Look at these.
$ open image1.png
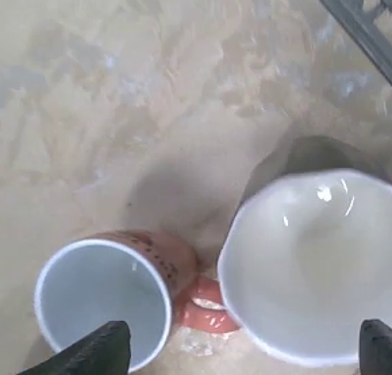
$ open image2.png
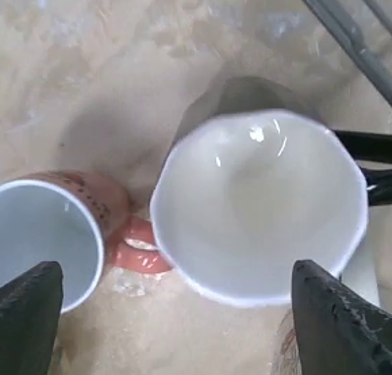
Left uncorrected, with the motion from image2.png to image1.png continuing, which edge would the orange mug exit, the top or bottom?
bottom
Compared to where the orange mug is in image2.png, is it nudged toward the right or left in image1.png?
right
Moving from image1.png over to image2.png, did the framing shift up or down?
down
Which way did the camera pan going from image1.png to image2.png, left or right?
right
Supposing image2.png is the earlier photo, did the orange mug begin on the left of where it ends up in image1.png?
yes
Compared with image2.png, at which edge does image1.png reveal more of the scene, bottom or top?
top
